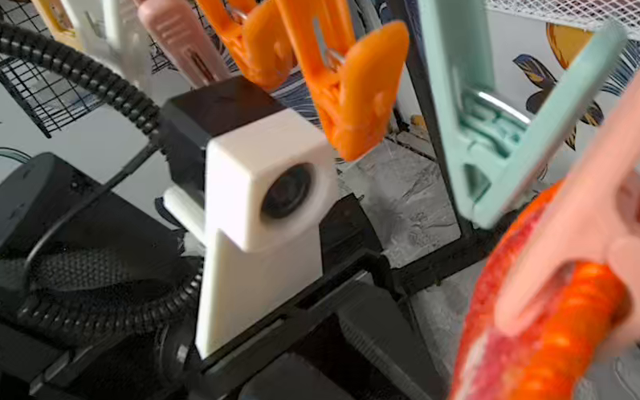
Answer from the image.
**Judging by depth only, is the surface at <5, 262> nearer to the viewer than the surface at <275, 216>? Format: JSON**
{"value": false}

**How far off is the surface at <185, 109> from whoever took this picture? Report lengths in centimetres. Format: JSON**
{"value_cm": 17.8}

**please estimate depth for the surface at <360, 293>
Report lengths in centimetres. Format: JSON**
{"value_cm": 20.7}

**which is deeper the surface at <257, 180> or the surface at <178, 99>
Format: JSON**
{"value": "surface at <178, 99>"}

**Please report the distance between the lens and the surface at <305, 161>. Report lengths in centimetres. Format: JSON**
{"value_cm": 16.9}

